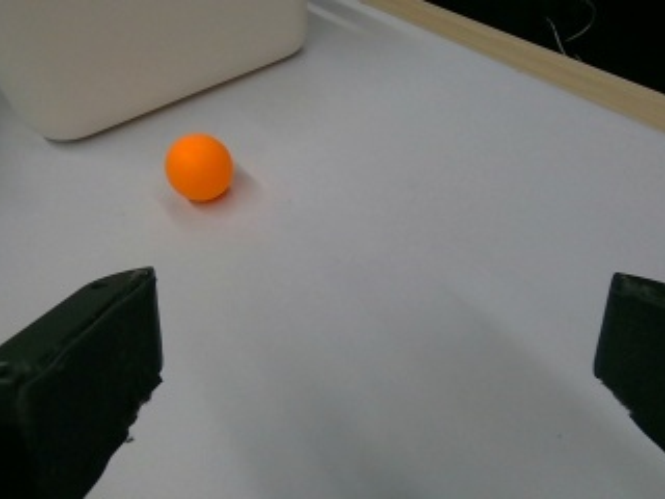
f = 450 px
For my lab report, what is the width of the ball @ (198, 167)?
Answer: About 3.9 centimetres.
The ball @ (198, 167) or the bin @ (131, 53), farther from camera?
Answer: The bin.
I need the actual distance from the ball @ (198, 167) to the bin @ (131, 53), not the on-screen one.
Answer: About 11.8 centimetres.
